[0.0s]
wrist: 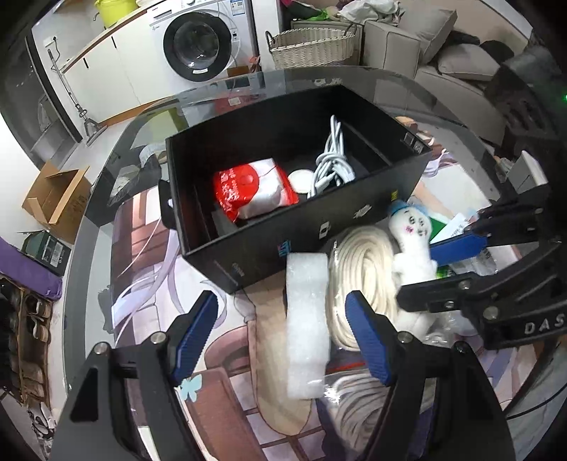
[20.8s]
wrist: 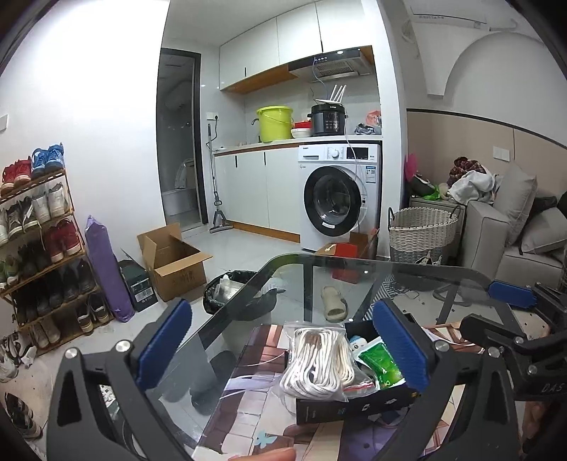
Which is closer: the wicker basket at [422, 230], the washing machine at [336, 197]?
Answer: The wicker basket
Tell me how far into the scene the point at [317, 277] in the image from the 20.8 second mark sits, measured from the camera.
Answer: Around 656 millimeters
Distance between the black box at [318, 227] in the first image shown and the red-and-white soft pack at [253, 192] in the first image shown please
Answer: Around 68 millimeters
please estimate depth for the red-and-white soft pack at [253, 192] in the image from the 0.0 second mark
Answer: Around 172 millimeters
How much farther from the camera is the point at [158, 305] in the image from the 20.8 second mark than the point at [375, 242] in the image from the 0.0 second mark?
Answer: 918 millimeters
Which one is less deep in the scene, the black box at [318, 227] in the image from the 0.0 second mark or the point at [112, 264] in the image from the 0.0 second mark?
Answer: The black box at [318, 227] in the image from the 0.0 second mark
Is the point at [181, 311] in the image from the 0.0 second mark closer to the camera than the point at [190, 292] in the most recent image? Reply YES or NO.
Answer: YES
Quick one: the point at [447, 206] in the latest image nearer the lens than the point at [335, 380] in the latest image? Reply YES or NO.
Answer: NO
